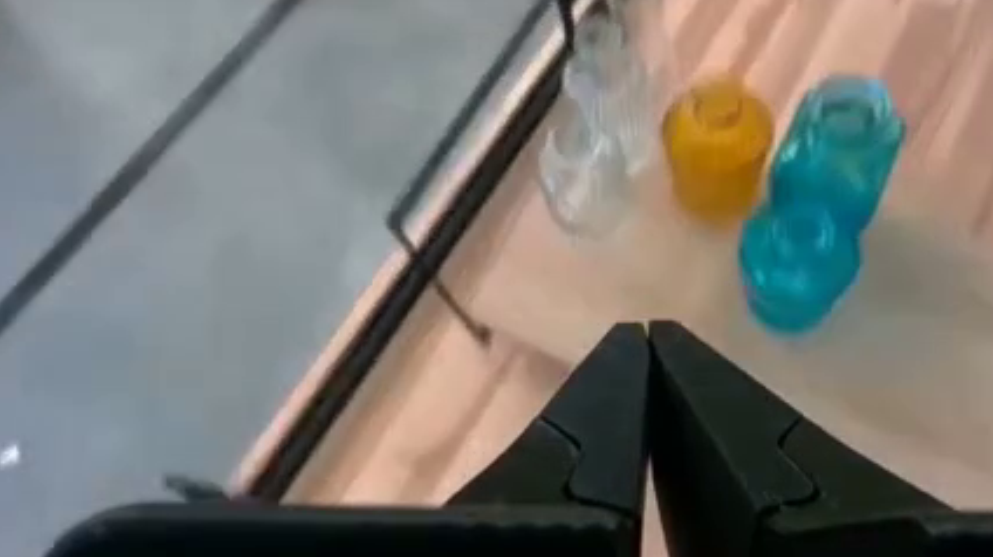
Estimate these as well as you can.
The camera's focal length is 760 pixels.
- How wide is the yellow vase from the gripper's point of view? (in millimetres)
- around 66mm
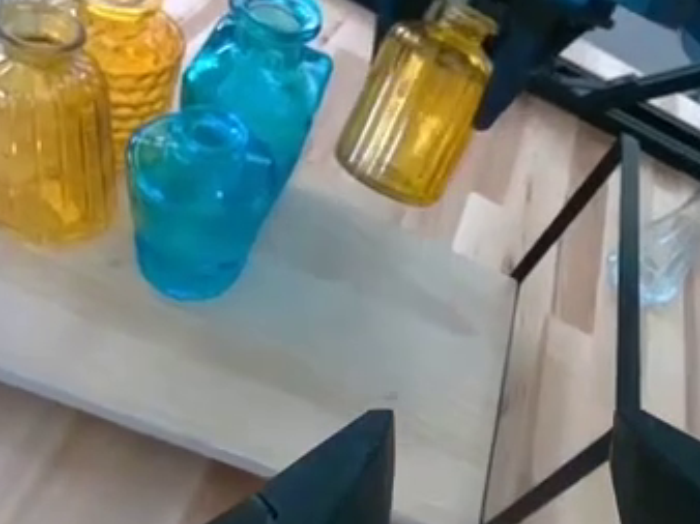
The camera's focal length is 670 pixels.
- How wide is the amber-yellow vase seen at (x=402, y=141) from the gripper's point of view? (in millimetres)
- around 54mm
